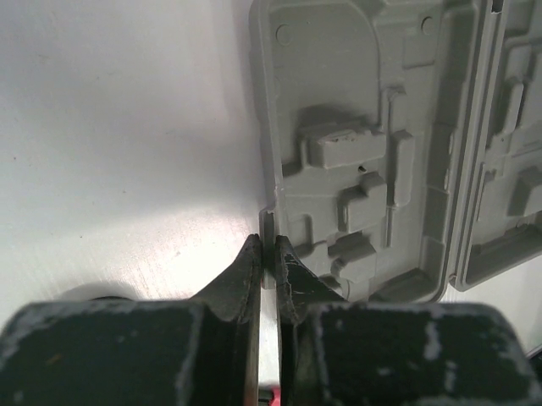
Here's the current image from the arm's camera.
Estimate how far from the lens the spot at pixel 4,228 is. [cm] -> 12.9
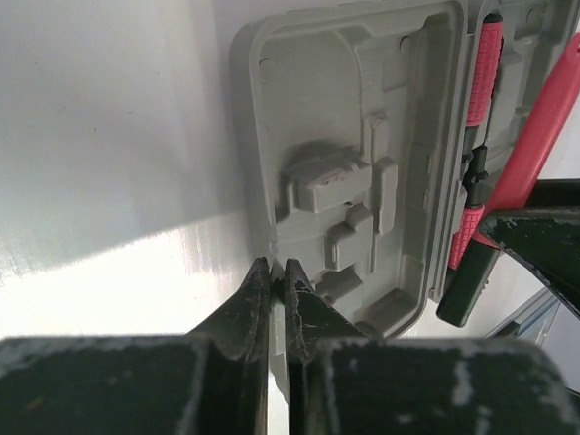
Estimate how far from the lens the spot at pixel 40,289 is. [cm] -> 12.6
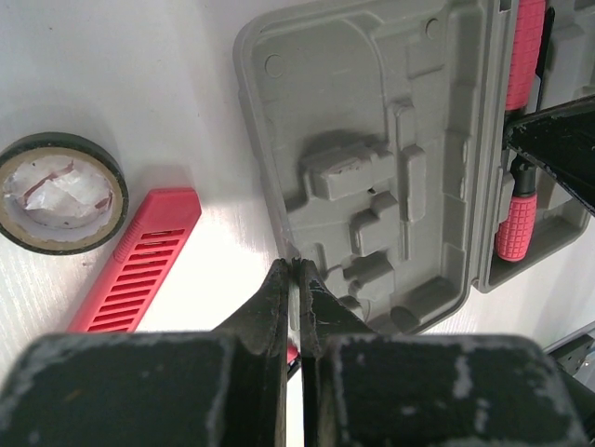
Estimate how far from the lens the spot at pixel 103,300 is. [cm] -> 14.3
